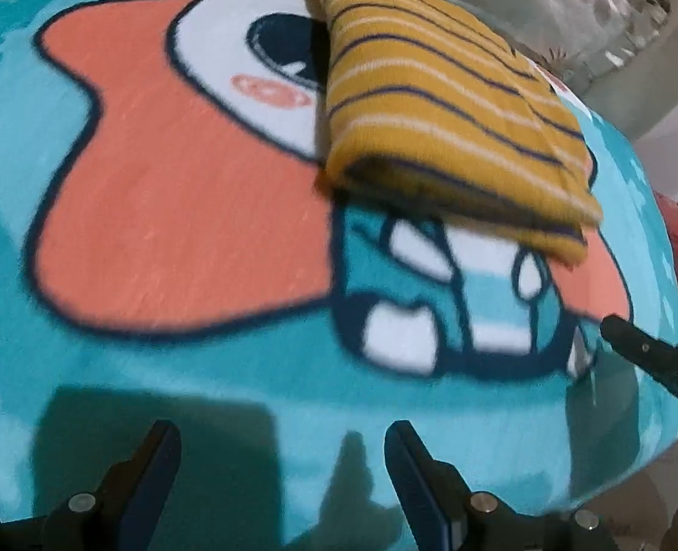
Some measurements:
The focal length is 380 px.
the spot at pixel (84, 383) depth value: 0.11 m.
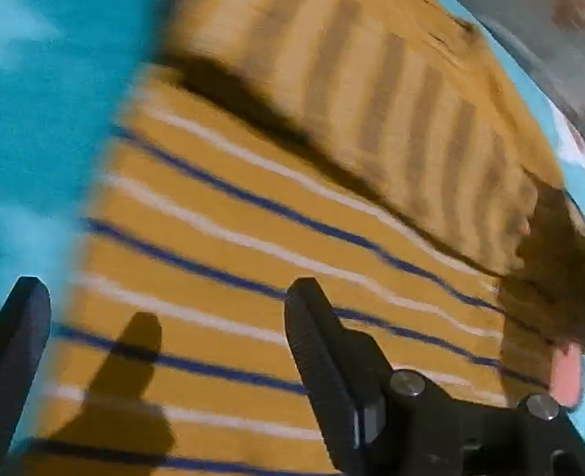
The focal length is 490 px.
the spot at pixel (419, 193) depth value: 0.29 m.
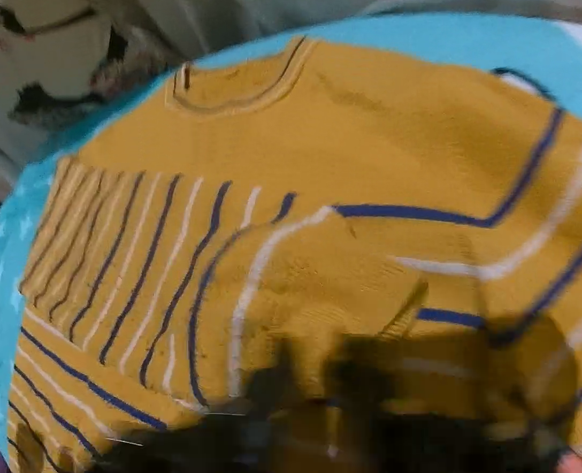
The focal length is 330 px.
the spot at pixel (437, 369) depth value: 0.10 m.
